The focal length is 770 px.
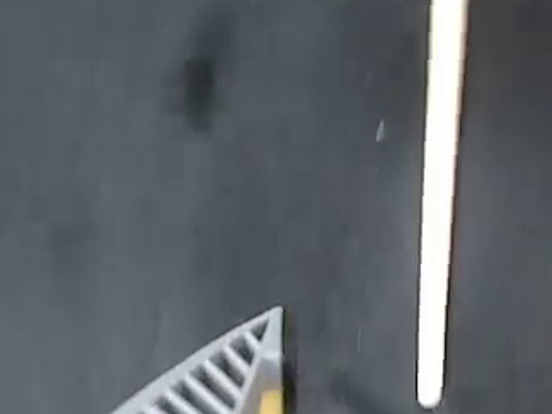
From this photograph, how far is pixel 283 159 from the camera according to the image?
168 mm

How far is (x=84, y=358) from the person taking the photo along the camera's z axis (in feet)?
0.63

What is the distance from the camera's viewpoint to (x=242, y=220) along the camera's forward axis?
0.569ft

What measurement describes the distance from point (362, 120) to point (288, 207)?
0.03m

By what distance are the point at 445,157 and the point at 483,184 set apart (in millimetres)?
10

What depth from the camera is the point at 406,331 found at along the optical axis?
17.5 centimetres

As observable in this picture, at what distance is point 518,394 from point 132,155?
103 mm

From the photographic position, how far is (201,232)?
0.18 metres

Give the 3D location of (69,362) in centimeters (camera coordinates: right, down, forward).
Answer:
(-5.0, 3.8, 19.2)

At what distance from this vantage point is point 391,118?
162 mm

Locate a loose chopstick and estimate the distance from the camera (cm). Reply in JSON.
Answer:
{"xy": [443, 103], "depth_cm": 15.9}

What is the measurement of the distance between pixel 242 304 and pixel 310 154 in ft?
0.13

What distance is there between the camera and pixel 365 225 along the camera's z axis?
17.0cm

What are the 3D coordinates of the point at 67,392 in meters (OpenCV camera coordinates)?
(-0.051, 0.046, 0.195)

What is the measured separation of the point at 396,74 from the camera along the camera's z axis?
0.521 ft
